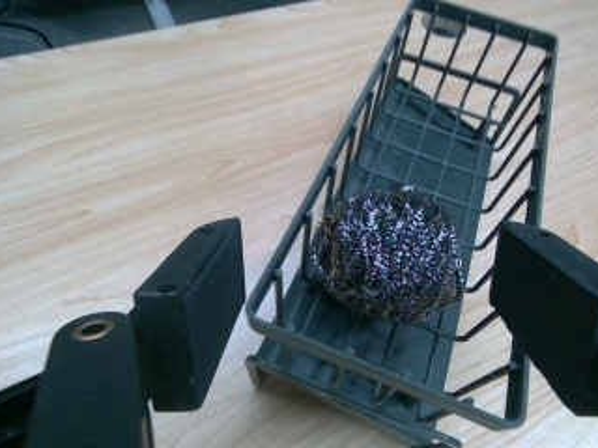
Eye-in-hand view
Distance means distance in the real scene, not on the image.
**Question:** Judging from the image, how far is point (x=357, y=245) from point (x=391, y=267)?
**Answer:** 1.6 centimeters

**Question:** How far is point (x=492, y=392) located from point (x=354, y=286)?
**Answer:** Roughly 12.4 centimeters in a straight line.

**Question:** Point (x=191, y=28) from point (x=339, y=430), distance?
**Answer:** It's about 35.6 centimeters.

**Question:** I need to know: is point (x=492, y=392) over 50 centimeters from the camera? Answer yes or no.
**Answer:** no

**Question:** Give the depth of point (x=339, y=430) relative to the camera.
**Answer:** Somewhere near 20.4 centimeters.

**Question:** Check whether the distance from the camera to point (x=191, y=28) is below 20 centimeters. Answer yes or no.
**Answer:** no

